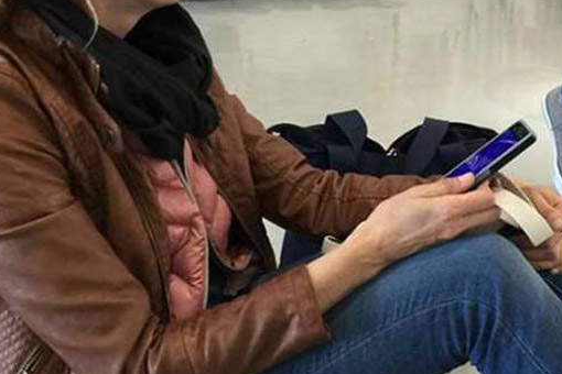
Is it the black bag or the black scarf that's farther from the camera?
black bag
Is it pixel column 130, row 84 or pixel column 279, row 205 that's farther from the camera?
pixel column 279, row 205
Is it the pink quilted vest or pixel column 423, row 154 that's farther from the camera?
pixel column 423, row 154
Please determine how far apart the black bag at column 375, row 158 and the black scarf at column 138, row 65 are. Answer in feet.
1.9
Need depth of the smartphone from the camera. Answer in feet.
5.5
So how far away from us is pixel column 496, row 276 in this picture (feet)?
5.1
